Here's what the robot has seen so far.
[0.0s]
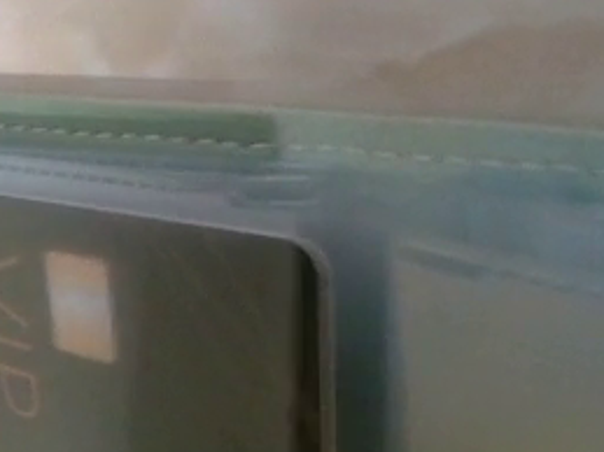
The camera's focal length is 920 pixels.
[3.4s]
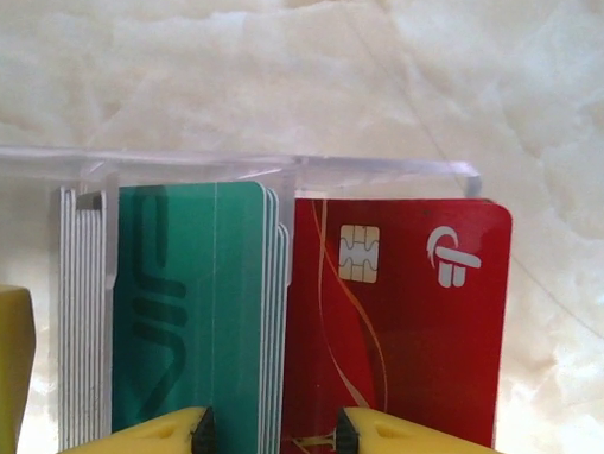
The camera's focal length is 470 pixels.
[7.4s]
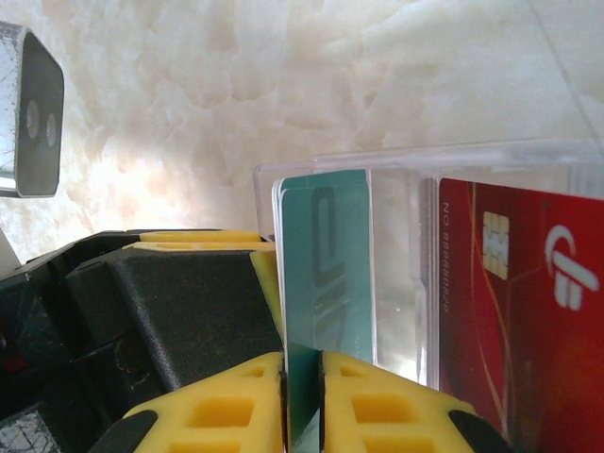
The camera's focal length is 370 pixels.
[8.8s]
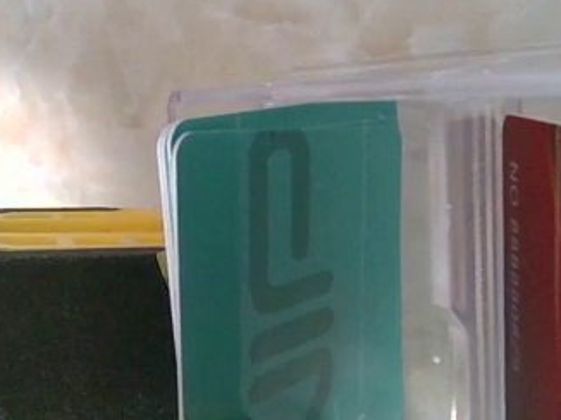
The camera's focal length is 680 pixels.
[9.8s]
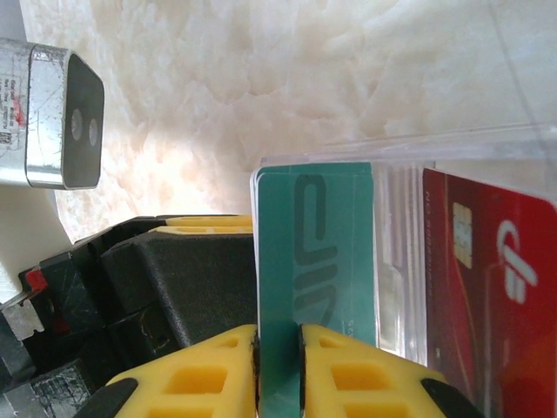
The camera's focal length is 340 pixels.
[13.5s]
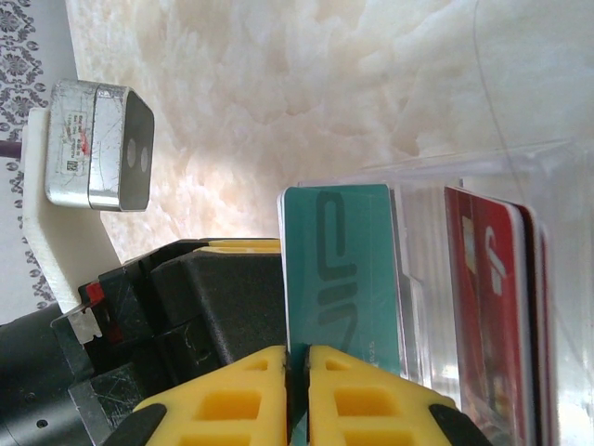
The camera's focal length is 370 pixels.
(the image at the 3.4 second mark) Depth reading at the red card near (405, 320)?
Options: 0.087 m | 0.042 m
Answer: 0.087 m
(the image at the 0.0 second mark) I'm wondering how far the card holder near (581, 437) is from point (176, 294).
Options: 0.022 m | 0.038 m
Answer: 0.038 m
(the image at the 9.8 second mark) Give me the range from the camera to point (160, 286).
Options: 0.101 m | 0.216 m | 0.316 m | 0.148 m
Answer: 0.101 m
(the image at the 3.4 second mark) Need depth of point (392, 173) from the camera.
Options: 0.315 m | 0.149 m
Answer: 0.149 m
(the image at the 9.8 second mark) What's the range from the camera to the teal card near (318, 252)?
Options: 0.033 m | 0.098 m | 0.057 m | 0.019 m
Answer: 0.098 m
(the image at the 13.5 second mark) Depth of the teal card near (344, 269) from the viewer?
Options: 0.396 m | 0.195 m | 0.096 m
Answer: 0.096 m
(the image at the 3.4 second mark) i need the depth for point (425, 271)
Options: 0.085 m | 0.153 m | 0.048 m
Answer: 0.085 m
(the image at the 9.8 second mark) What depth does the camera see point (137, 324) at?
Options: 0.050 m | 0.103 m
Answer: 0.103 m
